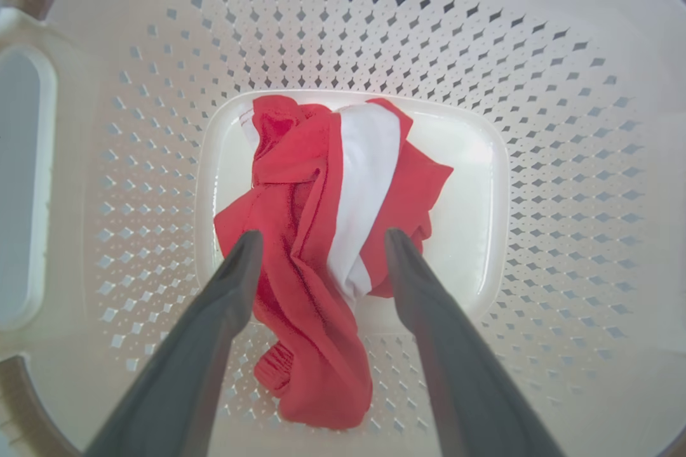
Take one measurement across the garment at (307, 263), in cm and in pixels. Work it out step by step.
True size ≈ 17.2 cm
Edge pixels: (264, 386), (364, 103)
Size in pixels = √((364 − 264)² + (386 − 103)²) = 300 px
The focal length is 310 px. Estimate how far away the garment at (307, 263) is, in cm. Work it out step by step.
Distance from the camera = focal length × true size ÷ size in pixels = 310 × 17.2 ÷ 300 = 17.8 cm
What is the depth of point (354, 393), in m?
0.148
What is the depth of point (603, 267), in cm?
17.7
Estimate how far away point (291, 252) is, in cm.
17.0
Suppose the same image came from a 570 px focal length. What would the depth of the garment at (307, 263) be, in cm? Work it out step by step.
Distance from the camera = focal length × true size ÷ size in pixels = 570 × 17.2 ÷ 300 = 32.7 cm
